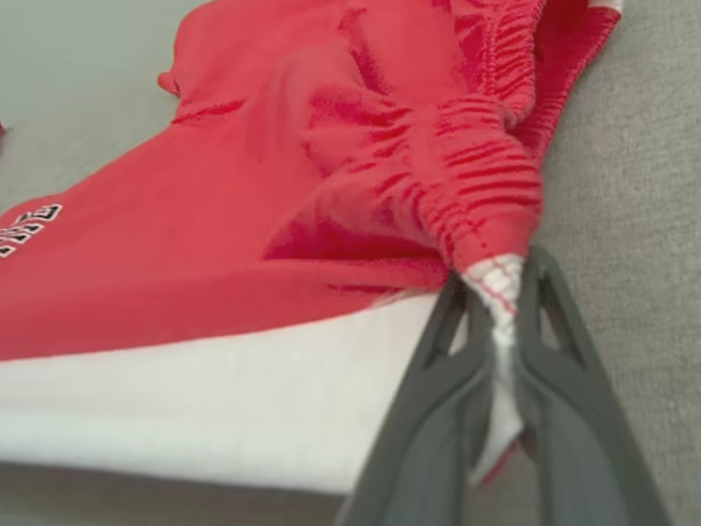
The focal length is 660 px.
Work out how far the spot at (604, 332) is from the camera's viewpoint. Answer: 0.151 m
For this image, determine the depth of the spot at (613, 272). Answer: 0.159 m
Distance of the spot at (541, 51) from the lens? Answer: 0.211 m
Could you check if the spot at (578, 248) is closer to the camera than 0.07 m? True or false? Answer: false
Do you think the spot at (134, 416) or the spot at (562, 131) is closer to the camera? Answer: the spot at (134, 416)
What is the depth value of the spot at (59, 43)? Answer: 0.898 m
